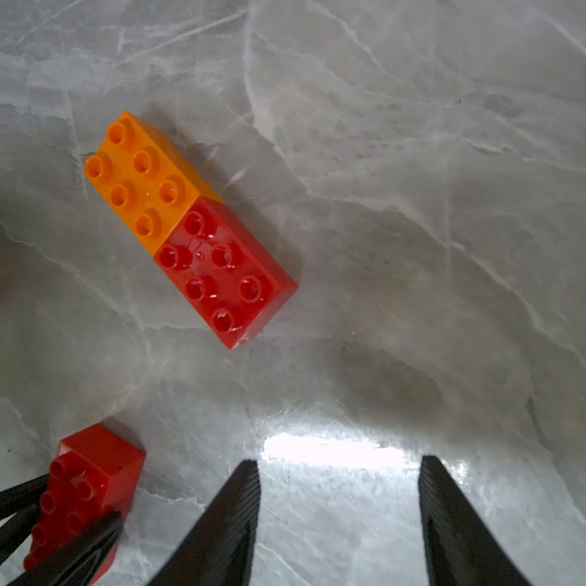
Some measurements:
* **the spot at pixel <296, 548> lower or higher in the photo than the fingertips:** lower
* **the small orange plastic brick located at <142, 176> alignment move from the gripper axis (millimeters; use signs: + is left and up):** +75, +68
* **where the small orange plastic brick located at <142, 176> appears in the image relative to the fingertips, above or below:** above
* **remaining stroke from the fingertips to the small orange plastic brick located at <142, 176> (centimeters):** 7.2
